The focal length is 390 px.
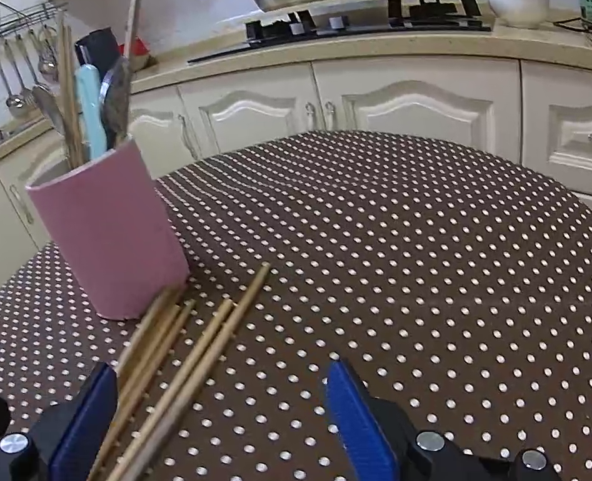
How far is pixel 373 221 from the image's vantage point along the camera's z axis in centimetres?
29.8

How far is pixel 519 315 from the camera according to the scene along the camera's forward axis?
0.194m

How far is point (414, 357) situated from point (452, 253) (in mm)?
91

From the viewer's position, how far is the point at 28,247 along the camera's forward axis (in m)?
1.029

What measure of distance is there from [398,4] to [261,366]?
2.911 feet

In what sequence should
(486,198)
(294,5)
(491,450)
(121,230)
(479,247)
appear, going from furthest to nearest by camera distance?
(294,5), (486,198), (479,247), (121,230), (491,450)

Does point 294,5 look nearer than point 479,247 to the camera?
No

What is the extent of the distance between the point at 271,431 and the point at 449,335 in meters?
0.106

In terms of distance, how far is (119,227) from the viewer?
8.64 inches

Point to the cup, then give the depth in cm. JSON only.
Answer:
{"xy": [111, 232], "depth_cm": 21.7}

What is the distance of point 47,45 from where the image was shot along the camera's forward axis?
144.2 cm

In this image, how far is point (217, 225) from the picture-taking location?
1.114 ft

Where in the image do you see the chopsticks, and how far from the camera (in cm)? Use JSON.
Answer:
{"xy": [177, 386], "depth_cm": 19.2}

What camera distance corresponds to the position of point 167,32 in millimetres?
1560

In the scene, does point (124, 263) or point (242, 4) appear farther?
point (242, 4)

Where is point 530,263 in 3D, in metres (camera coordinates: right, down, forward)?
(0.159, 0.011, 0.226)

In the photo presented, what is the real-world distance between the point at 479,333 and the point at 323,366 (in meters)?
0.088

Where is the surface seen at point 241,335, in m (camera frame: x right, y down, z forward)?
(-0.032, 0.056, 0.225)

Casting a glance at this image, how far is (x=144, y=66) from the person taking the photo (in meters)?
1.699
